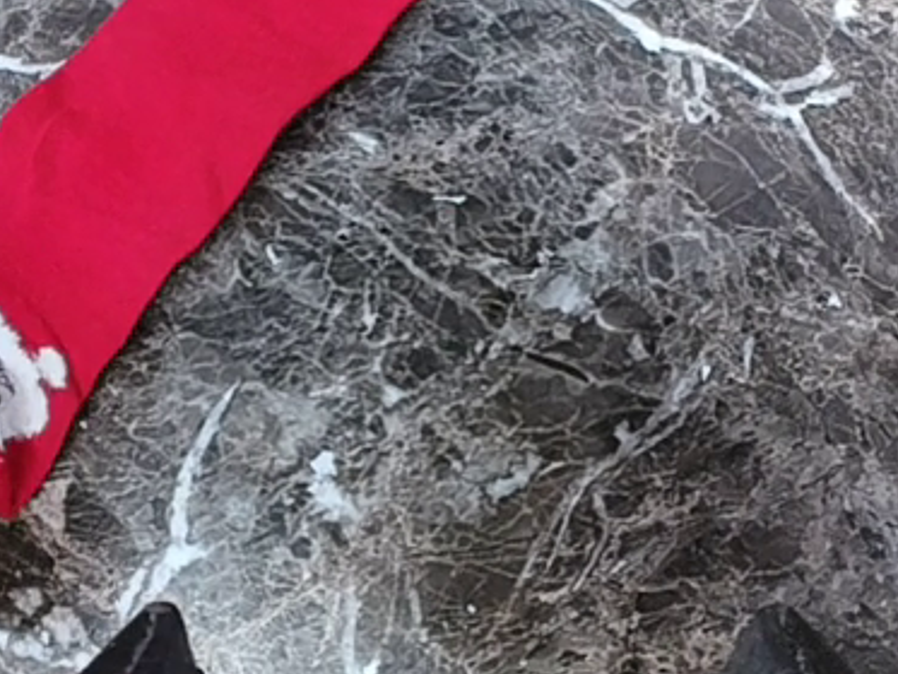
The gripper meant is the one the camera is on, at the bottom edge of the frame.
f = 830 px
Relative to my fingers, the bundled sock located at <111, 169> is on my left.
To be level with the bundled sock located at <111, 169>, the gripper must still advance 15.5 centimetres.
